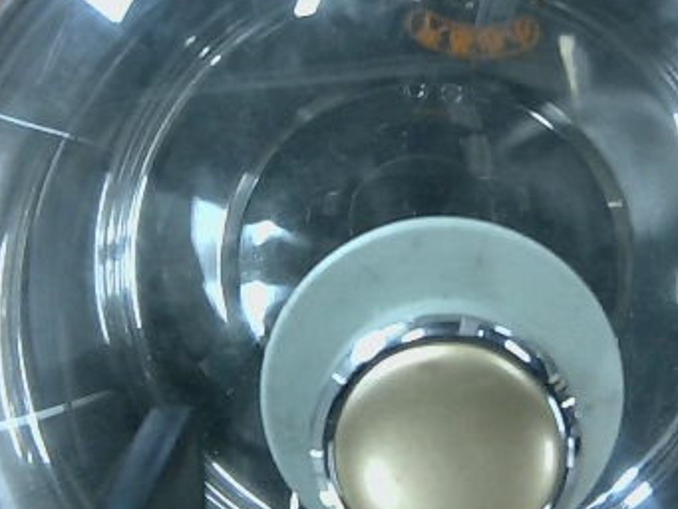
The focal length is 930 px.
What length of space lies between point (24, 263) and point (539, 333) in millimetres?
124

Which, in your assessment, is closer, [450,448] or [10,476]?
[450,448]

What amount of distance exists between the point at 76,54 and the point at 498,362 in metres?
0.121

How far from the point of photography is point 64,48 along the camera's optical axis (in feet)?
0.683

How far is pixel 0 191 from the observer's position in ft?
0.702

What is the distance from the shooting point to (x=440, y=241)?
0.165 metres

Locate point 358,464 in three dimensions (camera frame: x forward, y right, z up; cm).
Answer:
(15.1, 0.3, -3.4)

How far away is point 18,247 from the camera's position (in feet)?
0.721

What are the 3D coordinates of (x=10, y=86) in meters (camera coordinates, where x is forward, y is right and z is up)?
(0.207, -0.071, 0.037)

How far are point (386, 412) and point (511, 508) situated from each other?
0.084 ft

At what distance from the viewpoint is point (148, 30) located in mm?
213

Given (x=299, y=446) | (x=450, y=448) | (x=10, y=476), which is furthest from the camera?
(x=10, y=476)

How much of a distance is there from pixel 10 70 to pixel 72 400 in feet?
0.264

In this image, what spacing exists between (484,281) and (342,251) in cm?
2.7

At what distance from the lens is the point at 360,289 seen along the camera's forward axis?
0.545ft

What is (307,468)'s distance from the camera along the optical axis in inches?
6.73

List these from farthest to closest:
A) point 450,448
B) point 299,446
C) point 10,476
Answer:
point 10,476 → point 299,446 → point 450,448

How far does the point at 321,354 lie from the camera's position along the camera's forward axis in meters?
0.168

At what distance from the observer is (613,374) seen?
0.173m

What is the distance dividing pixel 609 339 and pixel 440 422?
43 mm

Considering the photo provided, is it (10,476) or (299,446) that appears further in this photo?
(10,476)

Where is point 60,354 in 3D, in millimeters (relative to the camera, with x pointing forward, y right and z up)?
(231, -67, -24)
